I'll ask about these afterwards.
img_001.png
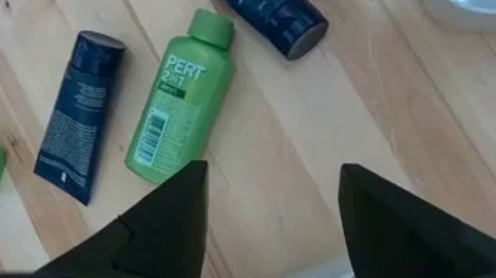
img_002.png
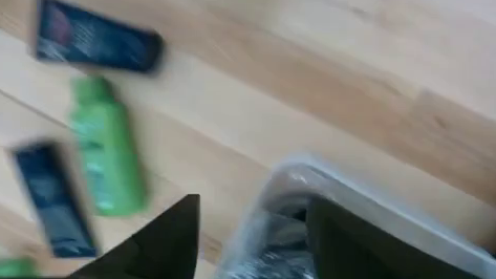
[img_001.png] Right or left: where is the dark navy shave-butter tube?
left
